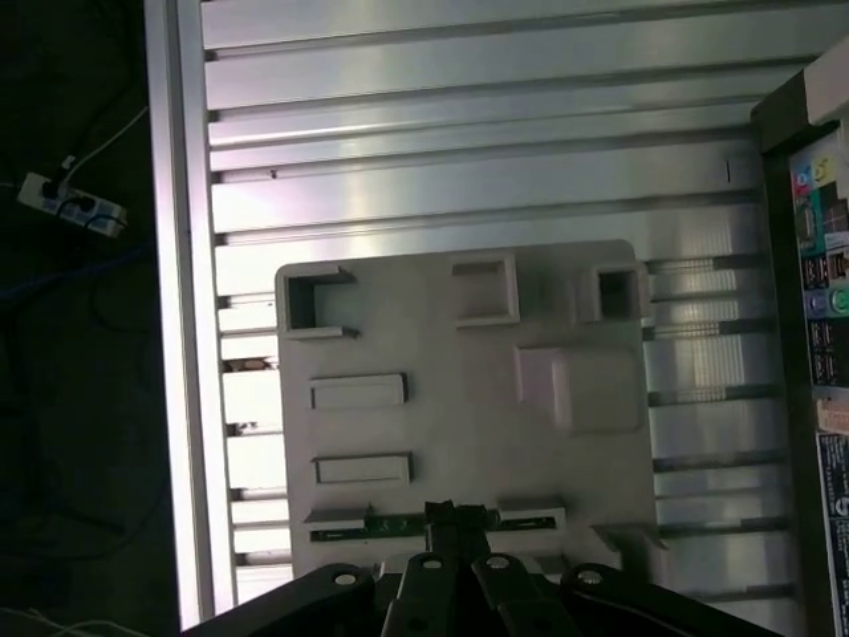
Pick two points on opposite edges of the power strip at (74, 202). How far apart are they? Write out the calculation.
Actual size ≈ 7.7 cm
Edge pixels: (66, 222), (79, 190)
Apparent size = √((79 − 66)² + (222 − 190)²) = 35 px
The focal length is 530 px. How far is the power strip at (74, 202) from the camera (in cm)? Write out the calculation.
Depth = focal length × actual size / apparent size = 530 × 7.7 / 35 = 116.6 cm
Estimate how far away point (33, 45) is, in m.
1.22
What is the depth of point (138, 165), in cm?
119.3
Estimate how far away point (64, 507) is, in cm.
115.2
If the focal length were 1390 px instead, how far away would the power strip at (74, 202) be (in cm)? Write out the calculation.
Depth = focal length × actual size / apparent size = 1390 × 7.7 / 35 = 305.8 cm
